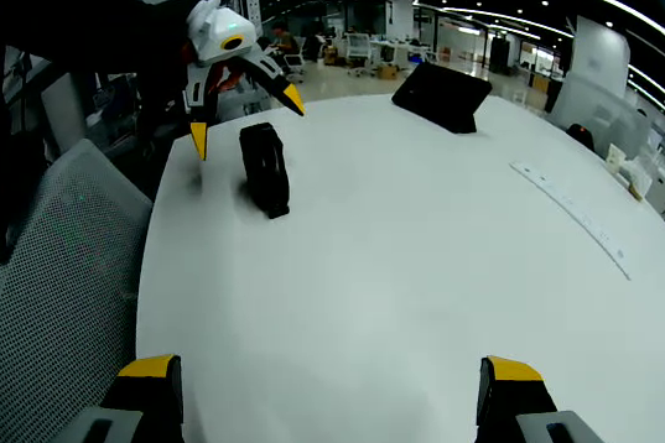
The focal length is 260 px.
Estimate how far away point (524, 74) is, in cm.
360.8
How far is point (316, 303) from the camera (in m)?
0.209
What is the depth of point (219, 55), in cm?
25.4
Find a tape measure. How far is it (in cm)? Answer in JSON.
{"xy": [264, 167], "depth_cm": 28.6}
